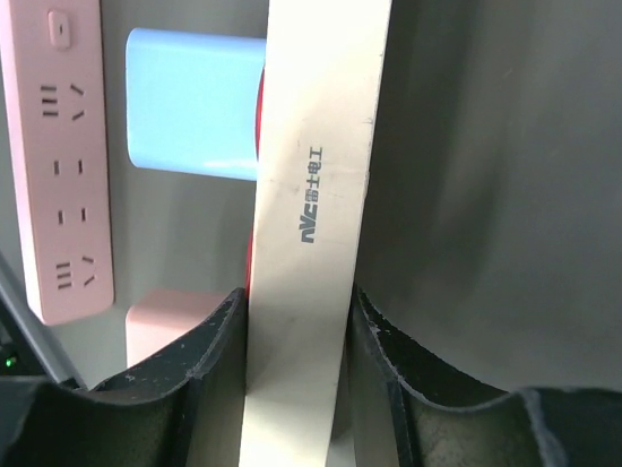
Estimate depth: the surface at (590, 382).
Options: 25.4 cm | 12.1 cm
12.1 cm
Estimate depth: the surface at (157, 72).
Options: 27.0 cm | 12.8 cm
12.8 cm
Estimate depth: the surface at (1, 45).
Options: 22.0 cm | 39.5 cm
22.0 cm
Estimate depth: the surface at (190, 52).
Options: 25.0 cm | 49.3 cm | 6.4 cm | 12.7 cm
12.7 cm
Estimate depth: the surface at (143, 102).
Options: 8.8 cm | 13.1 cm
13.1 cm
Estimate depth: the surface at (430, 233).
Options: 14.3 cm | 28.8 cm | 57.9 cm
14.3 cm
